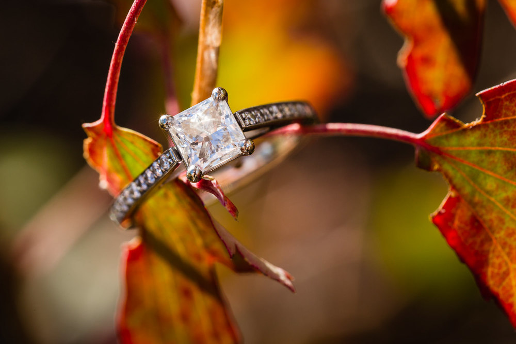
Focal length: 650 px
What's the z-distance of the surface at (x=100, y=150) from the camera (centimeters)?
6.1
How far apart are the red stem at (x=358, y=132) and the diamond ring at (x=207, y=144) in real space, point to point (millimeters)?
15
